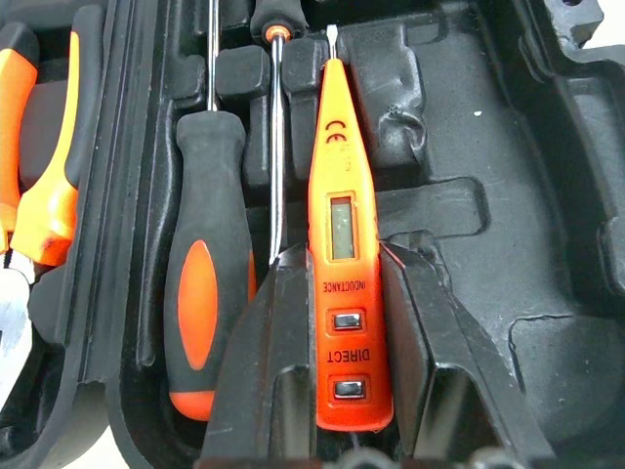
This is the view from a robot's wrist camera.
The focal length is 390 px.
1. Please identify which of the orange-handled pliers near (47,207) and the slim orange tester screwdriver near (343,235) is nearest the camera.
slim orange tester screwdriver
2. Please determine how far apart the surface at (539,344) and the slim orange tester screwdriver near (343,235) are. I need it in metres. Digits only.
0.063
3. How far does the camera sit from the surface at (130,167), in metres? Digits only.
0.115
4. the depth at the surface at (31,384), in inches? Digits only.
4.3
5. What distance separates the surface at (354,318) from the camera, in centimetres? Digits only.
8.5
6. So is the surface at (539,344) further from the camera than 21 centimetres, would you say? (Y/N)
N.
